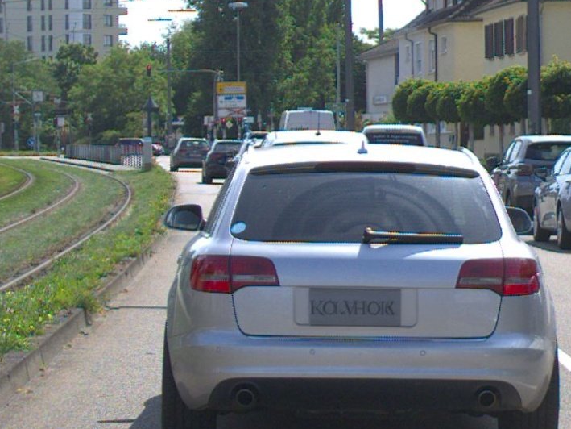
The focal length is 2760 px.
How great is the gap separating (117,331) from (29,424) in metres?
6.35

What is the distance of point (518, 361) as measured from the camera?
1173cm

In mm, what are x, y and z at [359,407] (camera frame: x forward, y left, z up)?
(11692, -315, -810)

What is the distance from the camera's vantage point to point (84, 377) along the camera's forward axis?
1684cm

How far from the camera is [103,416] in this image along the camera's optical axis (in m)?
14.7

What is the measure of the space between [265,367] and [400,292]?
660 millimetres

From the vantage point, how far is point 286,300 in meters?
11.8

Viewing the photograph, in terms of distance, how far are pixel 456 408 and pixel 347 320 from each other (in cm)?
61

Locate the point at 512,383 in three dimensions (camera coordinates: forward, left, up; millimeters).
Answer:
(11718, -966, -711)

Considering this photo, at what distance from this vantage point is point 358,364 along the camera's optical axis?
11.7 metres

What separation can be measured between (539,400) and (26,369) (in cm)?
472

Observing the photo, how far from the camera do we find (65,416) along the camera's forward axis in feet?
48.3

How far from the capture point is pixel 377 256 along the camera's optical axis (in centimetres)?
1176

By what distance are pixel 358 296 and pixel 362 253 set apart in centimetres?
19

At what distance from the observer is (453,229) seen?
11.9 m

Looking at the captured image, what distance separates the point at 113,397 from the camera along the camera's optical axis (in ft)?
51.5

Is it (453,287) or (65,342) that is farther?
(65,342)

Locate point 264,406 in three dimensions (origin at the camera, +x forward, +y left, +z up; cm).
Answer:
(1179, 9, -81)

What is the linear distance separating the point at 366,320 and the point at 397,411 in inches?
17.3
